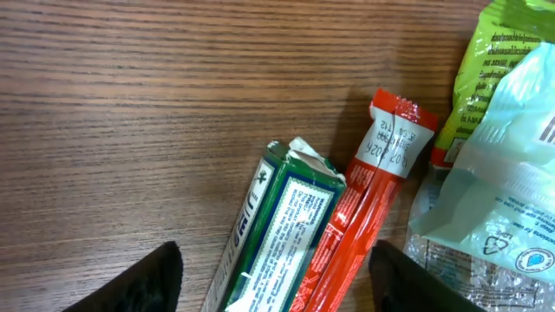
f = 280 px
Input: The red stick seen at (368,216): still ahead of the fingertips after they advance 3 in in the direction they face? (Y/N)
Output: N
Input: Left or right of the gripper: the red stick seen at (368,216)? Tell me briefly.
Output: To grasp the red stick seen at (368,216), the jaws have to slide right.
